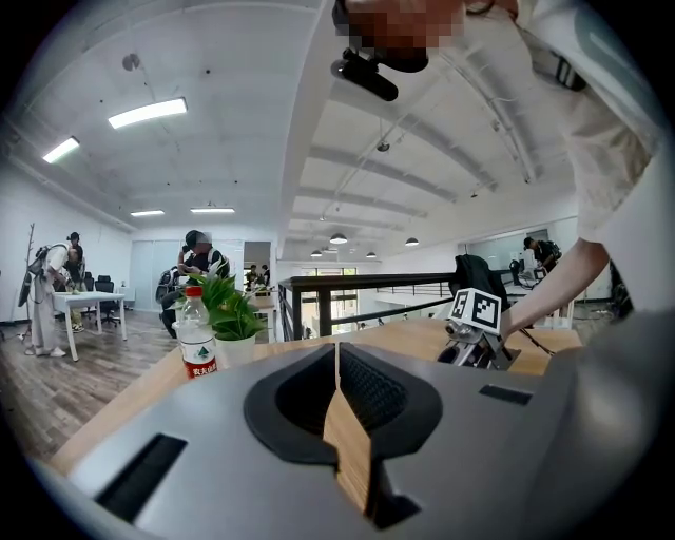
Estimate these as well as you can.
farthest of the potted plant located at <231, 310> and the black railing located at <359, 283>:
black railing
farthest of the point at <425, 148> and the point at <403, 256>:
point at <403, 256>
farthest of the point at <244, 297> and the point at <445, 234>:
point at <445, 234>
